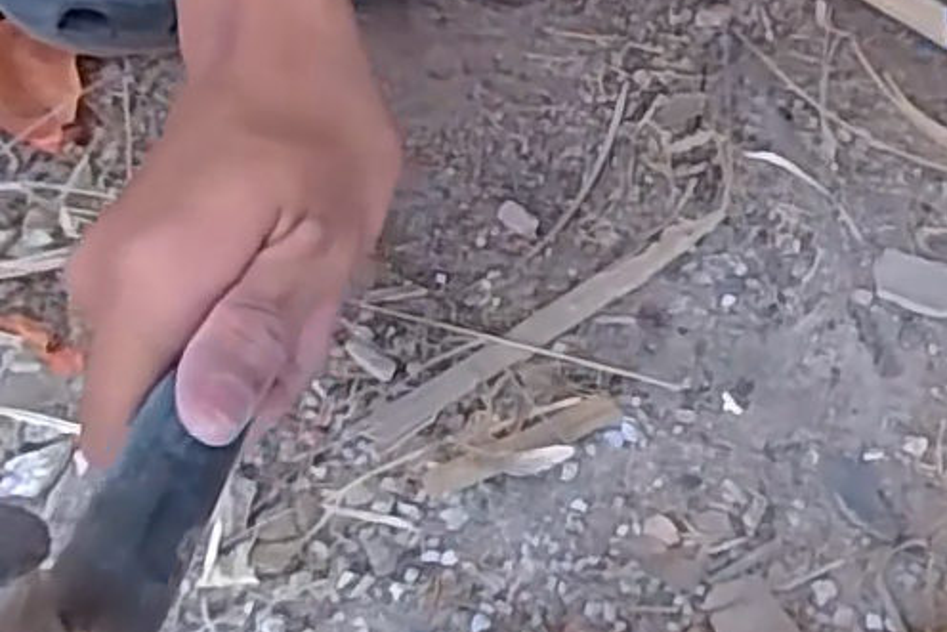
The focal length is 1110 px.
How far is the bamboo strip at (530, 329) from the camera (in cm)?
41.1
